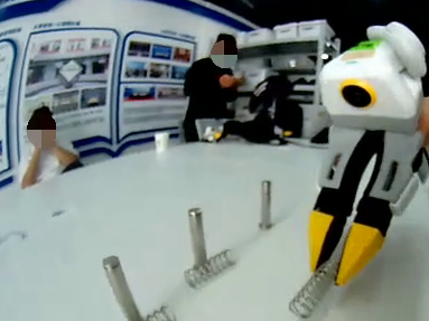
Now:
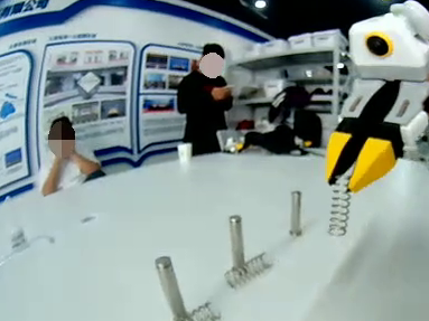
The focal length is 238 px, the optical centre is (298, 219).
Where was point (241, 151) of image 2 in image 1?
[219, 140]
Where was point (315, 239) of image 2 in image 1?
[285, 233]
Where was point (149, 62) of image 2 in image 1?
[132, 49]
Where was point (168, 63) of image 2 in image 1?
[151, 51]
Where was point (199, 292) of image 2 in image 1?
[156, 293]
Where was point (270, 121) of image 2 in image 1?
[251, 110]
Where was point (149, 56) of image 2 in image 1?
[132, 44]
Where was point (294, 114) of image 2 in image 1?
[275, 104]
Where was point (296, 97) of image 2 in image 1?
[278, 87]
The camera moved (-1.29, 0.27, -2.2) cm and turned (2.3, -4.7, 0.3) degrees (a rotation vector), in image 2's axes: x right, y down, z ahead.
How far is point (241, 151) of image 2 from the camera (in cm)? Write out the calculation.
In image 1: (219, 140)
Lens distortion: too large to triangulate
Depth: about 125.1 cm
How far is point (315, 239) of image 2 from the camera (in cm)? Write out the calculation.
In image 1: (285, 233)
Lens distortion: small
Corrected for the turn = (285, 233) rotated by (-2.3, 4.7, -0.3) degrees = (305, 243)
Shift in x = 305 - 315 = -10 px
Pixels from centre = 305 - 298 = 7 px
Depth = (focal length * move right - pixels from centre * move ahead) / shift = (238 * (-1.29) - 7 * (-2.2)) / (-10) = (-307.02 - (-15.4)) / (-10) = -291.62 / (-10) = 29.2 cm
